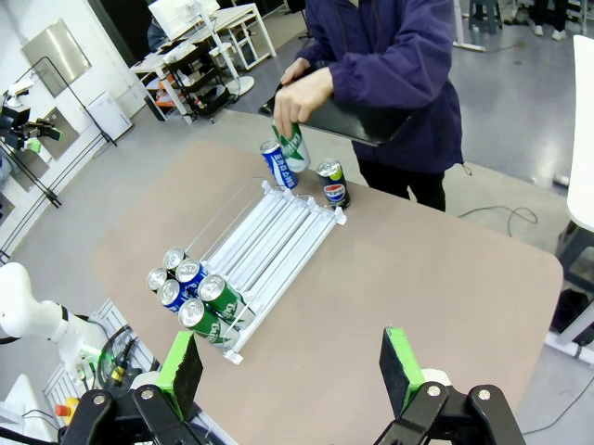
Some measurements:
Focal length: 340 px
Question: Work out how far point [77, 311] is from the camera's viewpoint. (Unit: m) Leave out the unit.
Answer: 2.09

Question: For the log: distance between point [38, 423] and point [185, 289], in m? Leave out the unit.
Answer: 0.84

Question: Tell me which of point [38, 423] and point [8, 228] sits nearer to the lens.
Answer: point [38, 423]

